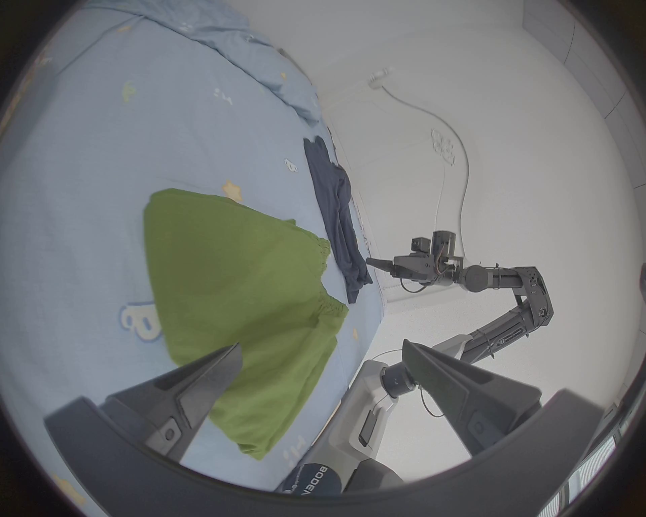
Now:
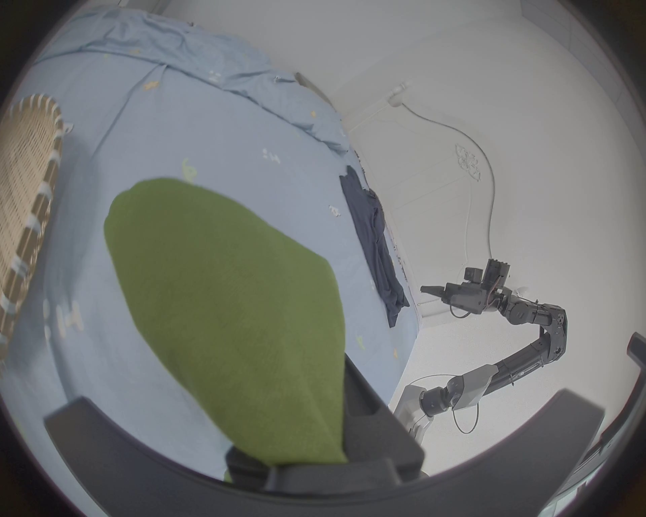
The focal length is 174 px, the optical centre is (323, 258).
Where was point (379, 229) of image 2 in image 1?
[343, 200]
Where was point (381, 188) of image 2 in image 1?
[351, 167]
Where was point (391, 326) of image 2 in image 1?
[350, 302]
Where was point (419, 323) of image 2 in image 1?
[383, 308]
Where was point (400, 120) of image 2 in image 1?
[378, 102]
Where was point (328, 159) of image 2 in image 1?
[294, 122]
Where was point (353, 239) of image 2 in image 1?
[310, 200]
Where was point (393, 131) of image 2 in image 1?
[369, 112]
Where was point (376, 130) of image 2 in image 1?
[352, 110]
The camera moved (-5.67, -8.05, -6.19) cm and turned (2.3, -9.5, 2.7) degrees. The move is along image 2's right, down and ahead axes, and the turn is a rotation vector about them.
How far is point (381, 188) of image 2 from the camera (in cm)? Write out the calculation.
In image 1: (351, 167)
Lens distortion: too large to triangulate
Estimated depth ~ 95.8 cm
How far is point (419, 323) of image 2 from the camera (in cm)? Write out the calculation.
In image 1: (383, 308)
Lens distortion: too large to triangulate
Estimated depth ~ 79.2 cm
